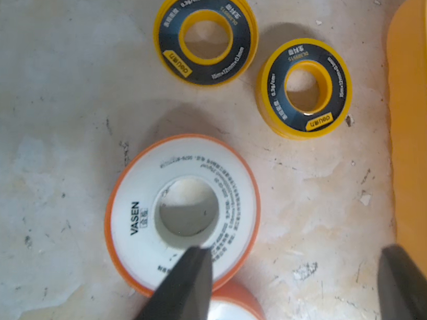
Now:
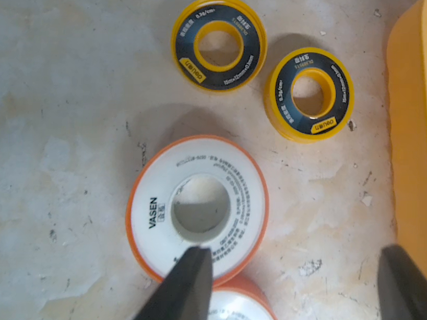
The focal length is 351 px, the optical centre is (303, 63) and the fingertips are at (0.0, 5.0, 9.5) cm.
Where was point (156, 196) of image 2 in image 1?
[139, 201]
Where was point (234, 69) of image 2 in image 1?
[222, 62]
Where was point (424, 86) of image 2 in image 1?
out of view
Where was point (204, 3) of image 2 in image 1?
out of view
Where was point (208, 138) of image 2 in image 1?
[195, 137]
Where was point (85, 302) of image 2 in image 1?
[65, 312]
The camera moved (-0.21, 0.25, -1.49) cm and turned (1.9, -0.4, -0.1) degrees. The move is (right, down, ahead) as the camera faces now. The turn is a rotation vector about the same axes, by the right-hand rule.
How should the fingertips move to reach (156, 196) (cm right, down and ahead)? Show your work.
Same point in image 1: (139, 201)
Lens distortion: small
Without the rotation = (139, 201) rotated by (-1.9, 0.4, 0.1) degrees = (139, 214)
Shift in y = 214 - 196 = 18 px
Pixels from centre = 214 - 63 = 151 px
Depth = (focal length × move down - pixels from centre × move ahead) / shift = (351 × 0.25 - 151 × (-1.49)) / 18 = (87.75 - (-224.99)) / 18 = 312.74 / 18 = 17.4 cm
Right of the camera ≈ -7.3 cm
Down from the camera ≈ 6.2 cm
Offset = (right, down, depth) - fingertips = (-7.3, 6.2, 17.4) - (0.0, 5.0, 9.5) = (-7.3, 1.2, 7.9) cm
Between the fingers? no
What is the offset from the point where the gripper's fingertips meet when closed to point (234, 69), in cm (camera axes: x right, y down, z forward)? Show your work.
Same point in image 1: (222, 62)
Lens distortion: small
Without the rotation = (222, 62) rotated by (-1.9, 0.4, 0.1) degrees = (225, 73)
Shift in x = 225 - 234 = -9 px, too small to triangulate
Estimated depth ≈ 20.9 cm
Right of the camera = (x - centre x) × depth / focal length = (234 - 303) × 20.9 / 351 = -4.1 cm
Down from the camera = (y - centre y) × depth / focal length = (69 - 63) × 20.9 / 351 = 0.4 cm
Offset = (right, down, depth) - fingertips = (-4.1, 0.4, 20.9) - (0.0, 5.0, 9.5) = (-4.1, -4.6, 11.4) cm
Between the fingers? no
